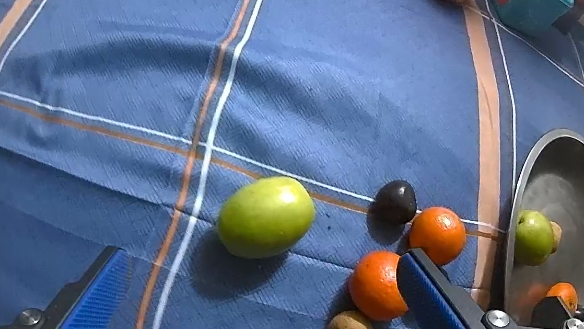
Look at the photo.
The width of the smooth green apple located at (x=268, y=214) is 5cm.
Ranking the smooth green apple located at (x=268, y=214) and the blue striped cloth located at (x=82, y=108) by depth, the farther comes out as the blue striped cloth.
